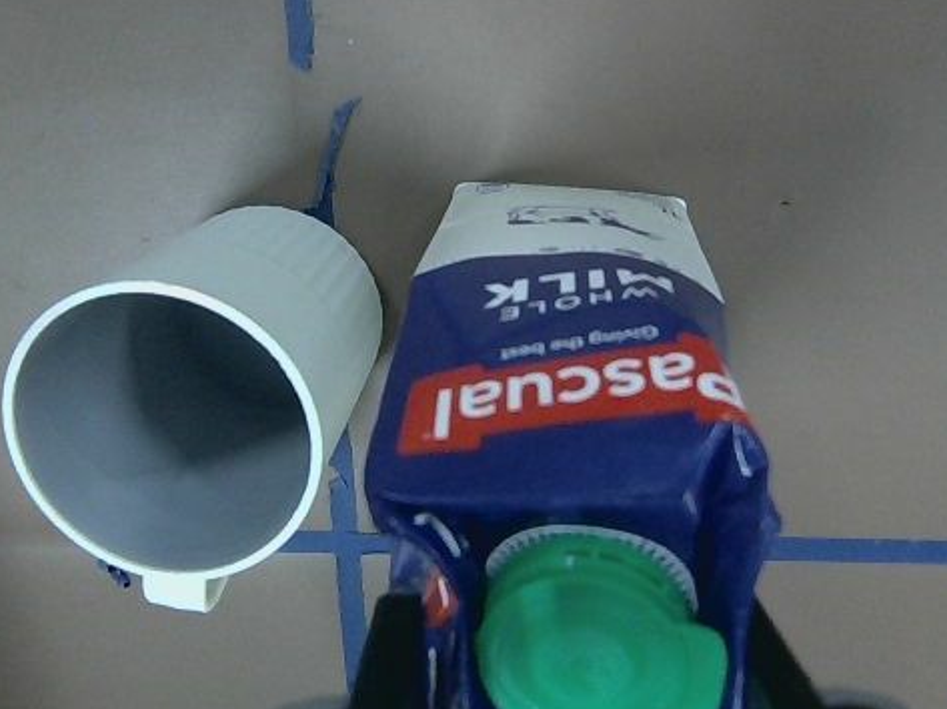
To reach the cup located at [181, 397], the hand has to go left.
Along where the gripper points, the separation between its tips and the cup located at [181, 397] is 148mm.
